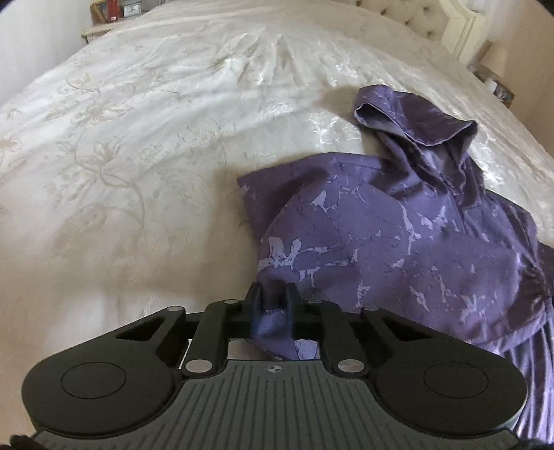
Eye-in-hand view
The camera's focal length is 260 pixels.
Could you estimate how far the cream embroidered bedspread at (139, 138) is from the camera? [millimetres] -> The camera is 238 millimetres from the cream embroidered bedspread at (139, 138).
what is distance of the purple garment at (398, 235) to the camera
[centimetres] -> I'd estimate 21.1 centimetres.
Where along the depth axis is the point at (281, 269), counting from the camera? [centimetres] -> 15.7 centimetres.
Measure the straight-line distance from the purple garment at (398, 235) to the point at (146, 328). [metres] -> Best guess: 0.203 metres.
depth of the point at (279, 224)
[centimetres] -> The camera is 17.4 centimetres from the point at (279, 224).
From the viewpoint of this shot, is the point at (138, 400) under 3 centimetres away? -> no
